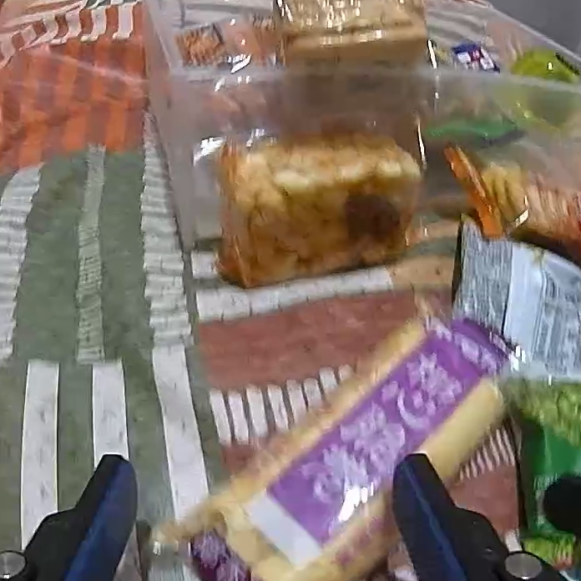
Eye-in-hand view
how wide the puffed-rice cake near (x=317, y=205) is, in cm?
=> 5.3 cm.
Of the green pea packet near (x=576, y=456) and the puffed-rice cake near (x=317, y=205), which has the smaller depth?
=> The green pea packet.
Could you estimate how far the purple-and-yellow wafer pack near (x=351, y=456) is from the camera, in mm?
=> 134 mm.
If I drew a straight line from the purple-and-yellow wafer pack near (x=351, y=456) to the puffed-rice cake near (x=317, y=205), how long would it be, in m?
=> 0.089 m.
